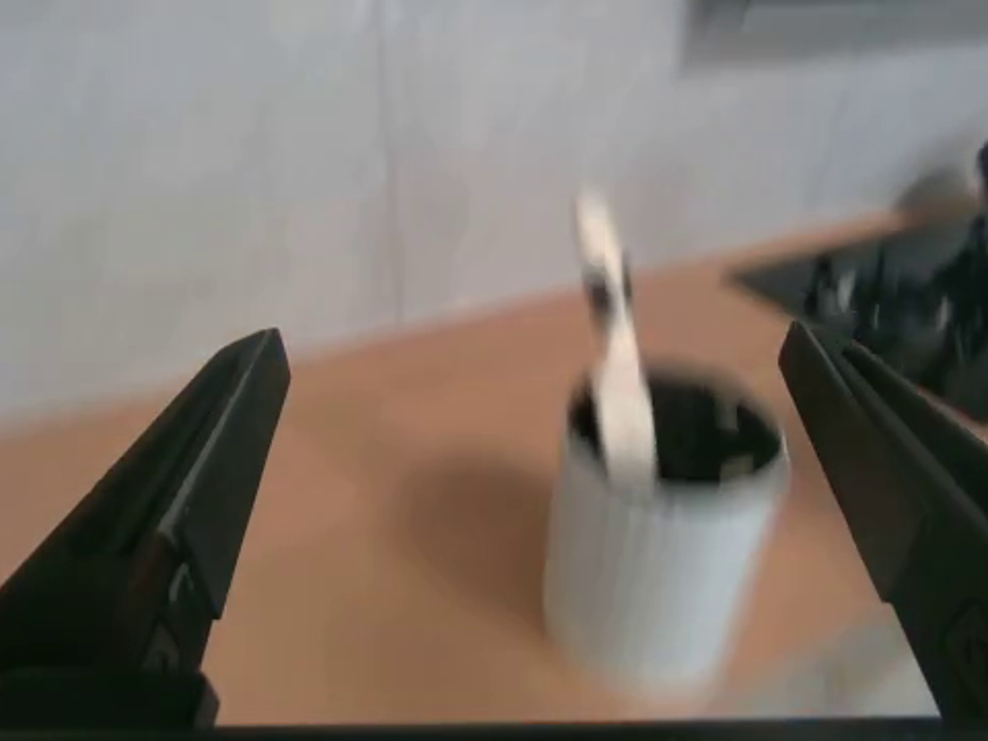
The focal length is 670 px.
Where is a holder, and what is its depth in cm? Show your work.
Pixel: (665, 546)
Edge pixels: (553, 510), (759, 547)
Size in the image = sqrt((759 - 553)^2 + (547 - 510)^2) = 209 px
Real size ≈ 13.5 cm
Depth = focal length * real size / size in the image = 670 * 13.5 / 209 = 43.3 cm
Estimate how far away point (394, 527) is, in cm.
60.5
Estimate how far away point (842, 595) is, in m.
0.57
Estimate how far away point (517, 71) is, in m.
0.80
